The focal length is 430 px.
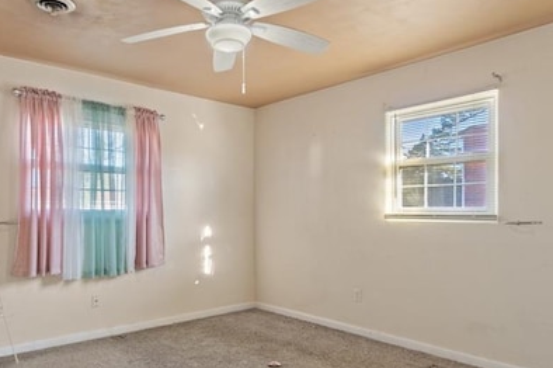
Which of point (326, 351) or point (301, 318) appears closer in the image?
point (326, 351)

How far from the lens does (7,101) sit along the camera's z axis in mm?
3591

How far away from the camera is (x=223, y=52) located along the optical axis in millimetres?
2831

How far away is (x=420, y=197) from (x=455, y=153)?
48cm

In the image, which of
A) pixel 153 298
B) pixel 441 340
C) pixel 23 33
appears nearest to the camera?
pixel 23 33

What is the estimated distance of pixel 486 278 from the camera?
138 inches

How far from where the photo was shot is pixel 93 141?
402 cm

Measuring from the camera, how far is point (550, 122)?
10.7ft

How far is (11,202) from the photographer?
3543 millimetres

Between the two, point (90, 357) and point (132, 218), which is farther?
point (132, 218)

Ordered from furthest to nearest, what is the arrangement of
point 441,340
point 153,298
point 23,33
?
point 153,298, point 441,340, point 23,33

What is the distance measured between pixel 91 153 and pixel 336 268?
274 cm

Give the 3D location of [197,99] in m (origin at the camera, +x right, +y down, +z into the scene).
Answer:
(-0.94, -0.97, 5.02)

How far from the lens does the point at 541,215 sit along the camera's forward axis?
10.7 feet

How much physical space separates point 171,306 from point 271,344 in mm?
1341

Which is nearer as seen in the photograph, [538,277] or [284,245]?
[538,277]

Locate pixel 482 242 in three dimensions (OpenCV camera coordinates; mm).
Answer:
(1618, 477, 3534)

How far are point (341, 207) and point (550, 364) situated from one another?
2.18 meters

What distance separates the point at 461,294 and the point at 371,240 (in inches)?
37.5

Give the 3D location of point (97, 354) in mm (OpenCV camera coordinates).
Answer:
(-1560, 1484, 3478)

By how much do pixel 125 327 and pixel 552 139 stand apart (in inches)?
159

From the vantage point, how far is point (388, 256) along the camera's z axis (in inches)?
163

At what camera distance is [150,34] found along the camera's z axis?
8.25ft
